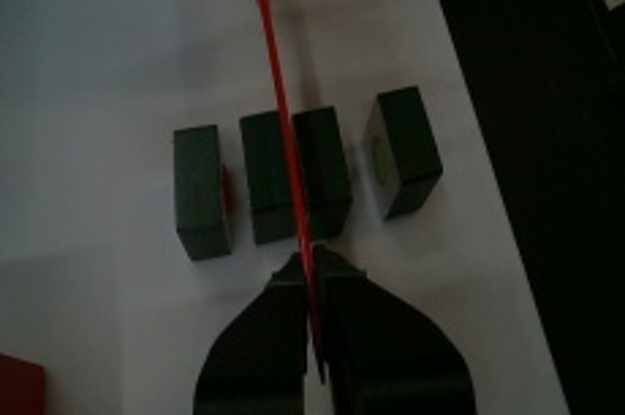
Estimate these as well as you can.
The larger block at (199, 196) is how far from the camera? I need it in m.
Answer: 0.172m
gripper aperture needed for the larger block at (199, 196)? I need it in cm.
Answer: 2.0cm
